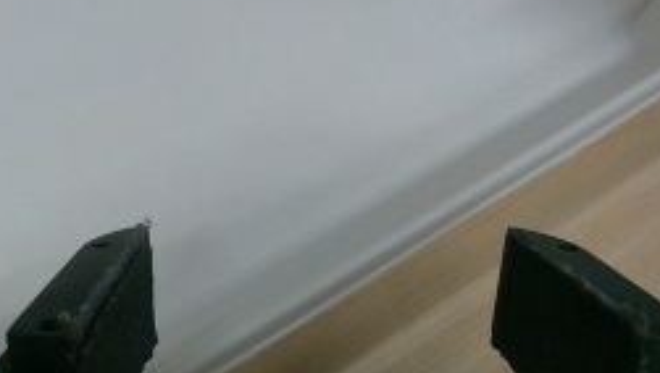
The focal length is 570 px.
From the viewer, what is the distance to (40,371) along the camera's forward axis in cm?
6.2

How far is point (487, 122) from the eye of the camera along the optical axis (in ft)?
0.58

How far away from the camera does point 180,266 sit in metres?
0.14

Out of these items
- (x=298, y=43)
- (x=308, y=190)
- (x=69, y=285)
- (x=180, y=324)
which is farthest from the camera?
(x=298, y=43)

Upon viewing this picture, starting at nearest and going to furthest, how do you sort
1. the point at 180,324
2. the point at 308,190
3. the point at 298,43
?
1. the point at 180,324
2. the point at 308,190
3. the point at 298,43

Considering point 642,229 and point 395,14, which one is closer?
point 642,229

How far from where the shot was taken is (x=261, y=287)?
0.14 meters

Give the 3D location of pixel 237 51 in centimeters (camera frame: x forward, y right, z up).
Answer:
(18.2, -2.9, 4.2)

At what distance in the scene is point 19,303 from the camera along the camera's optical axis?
13.2cm

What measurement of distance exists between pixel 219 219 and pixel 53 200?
45 millimetres

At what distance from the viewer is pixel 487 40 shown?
19.4 centimetres

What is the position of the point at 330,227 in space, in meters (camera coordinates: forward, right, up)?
(0.153, 0.000, -0.011)

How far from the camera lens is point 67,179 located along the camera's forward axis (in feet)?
0.50

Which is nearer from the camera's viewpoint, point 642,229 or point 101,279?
point 101,279

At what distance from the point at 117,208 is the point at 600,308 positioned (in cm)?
11.8

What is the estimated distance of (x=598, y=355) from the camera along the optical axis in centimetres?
7.7

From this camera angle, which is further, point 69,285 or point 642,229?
point 642,229

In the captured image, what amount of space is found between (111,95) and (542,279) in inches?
5.21

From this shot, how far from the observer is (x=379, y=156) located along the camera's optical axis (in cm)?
16.6

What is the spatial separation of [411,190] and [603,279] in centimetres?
8.1

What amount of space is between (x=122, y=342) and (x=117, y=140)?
96 millimetres

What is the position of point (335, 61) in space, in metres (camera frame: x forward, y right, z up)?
(0.183, 0.001, 0.039)

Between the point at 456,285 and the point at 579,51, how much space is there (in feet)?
0.31
